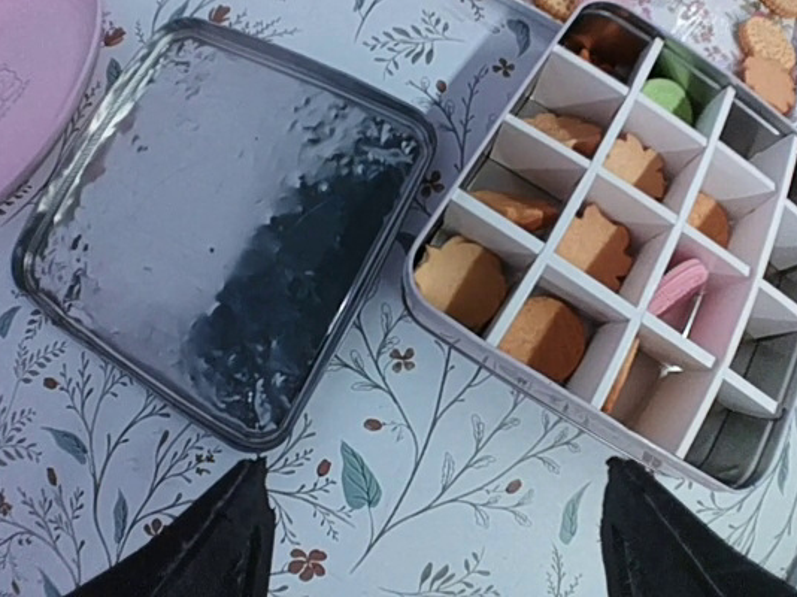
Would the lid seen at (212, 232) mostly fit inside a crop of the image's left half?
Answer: yes
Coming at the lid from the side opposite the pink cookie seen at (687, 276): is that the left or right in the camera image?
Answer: left
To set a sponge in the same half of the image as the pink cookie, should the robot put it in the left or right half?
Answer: right
